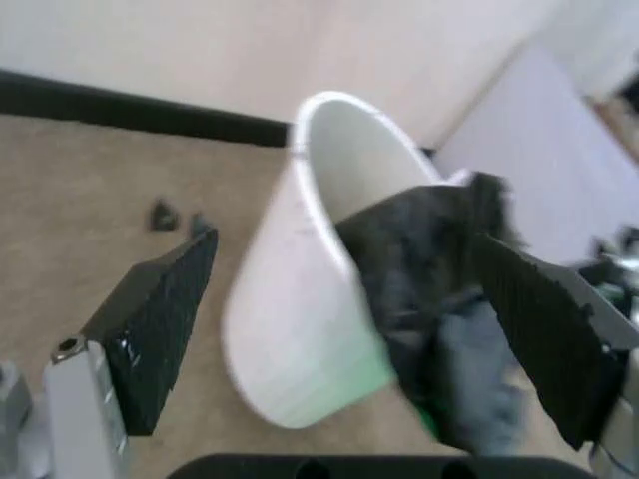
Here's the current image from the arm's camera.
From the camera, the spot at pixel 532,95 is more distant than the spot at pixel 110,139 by 44.5 centimeters.
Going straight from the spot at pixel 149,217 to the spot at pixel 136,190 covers 4.0 centimeters.
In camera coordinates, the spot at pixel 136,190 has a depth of 49.5 centimeters.
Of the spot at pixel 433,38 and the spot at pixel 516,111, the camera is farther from the spot at pixel 516,111.
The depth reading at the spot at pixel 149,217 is 48.8 centimeters.
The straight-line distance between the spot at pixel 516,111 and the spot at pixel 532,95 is 5.1 centimeters.
